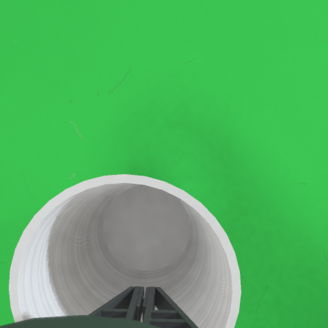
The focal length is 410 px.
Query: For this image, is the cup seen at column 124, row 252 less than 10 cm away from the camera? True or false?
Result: false
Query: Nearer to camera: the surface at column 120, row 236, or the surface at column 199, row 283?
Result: the surface at column 199, row 283
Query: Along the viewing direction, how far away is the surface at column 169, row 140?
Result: 24.1 cm
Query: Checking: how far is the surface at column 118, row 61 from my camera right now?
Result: 23.9 cm
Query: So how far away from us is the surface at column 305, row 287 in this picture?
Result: 24.4 cm
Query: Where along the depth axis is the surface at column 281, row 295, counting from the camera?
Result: 24.4 cm
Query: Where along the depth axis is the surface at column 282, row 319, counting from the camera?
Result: 24.5 cm
